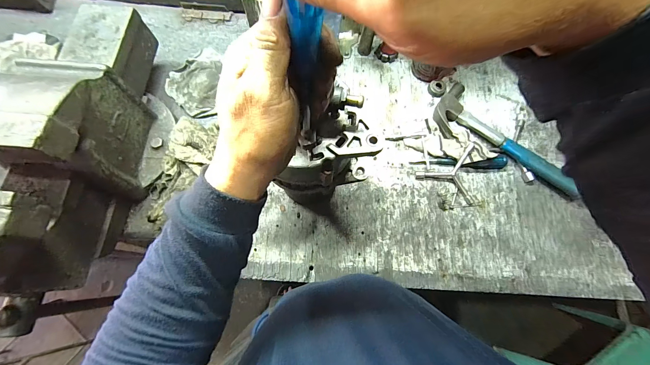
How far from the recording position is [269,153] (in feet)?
0.638

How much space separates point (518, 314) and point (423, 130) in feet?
4.229

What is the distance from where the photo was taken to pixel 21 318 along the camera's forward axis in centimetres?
41.6

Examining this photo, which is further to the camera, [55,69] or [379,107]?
[379,107]

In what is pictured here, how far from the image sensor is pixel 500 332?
138.8 centimetres

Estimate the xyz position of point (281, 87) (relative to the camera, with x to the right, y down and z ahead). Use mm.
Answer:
(-28, -61, 182)

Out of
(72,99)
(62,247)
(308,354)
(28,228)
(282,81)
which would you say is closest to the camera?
(282,81)

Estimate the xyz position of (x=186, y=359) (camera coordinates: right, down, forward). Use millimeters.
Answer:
(-116, 147, 236)

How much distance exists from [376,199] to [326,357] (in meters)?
0.357

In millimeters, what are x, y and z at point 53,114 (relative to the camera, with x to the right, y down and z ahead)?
(-335, -85, 351)

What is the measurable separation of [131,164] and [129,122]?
79 millimetres

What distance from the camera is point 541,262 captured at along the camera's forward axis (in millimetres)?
545

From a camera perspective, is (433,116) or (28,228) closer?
(28,228)

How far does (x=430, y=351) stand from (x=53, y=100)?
51.5cm

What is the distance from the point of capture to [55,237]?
0.417 m

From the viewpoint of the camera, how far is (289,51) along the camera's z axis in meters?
0.180

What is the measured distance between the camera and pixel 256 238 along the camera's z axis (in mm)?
542

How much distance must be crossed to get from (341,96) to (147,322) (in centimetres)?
26.3

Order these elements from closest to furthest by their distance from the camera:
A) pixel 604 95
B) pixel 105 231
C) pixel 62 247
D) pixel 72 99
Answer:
1. pixel 604 95
2. pixel 72 99
3. pixel 62 247
4. pixel 105 231

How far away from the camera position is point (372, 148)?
0.317 meters

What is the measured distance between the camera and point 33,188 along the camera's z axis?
426 mm

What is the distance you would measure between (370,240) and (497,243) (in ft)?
0.820
